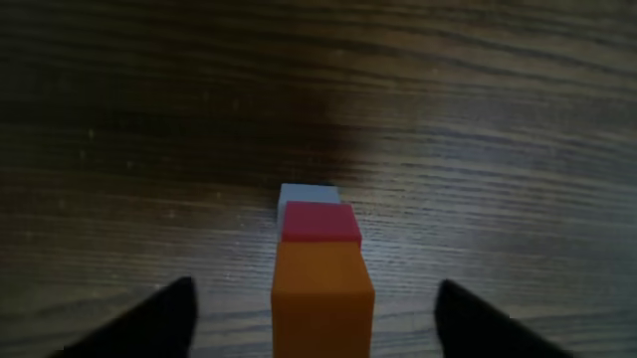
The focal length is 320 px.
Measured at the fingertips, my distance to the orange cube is 1.7 centimeters.
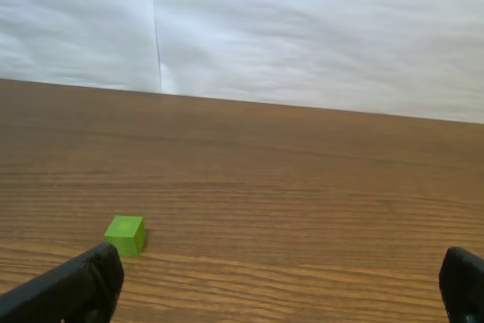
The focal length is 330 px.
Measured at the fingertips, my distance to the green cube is 24.5 centimeters.
